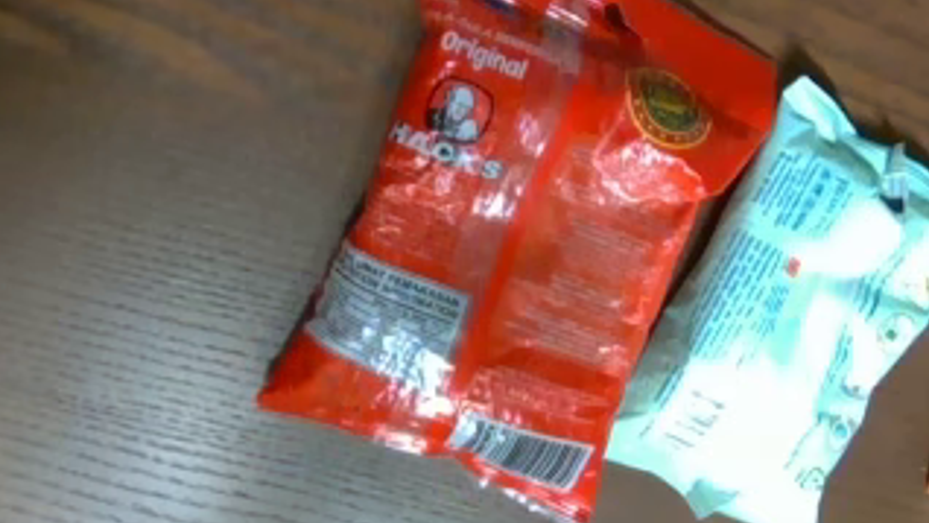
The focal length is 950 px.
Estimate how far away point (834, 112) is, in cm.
28.7
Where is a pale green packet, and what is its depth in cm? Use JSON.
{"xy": [836, 264], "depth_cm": 28.4}
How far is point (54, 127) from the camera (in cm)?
28.3
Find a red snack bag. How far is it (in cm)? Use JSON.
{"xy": [585, 109], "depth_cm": 26.0}
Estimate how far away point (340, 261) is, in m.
0.273
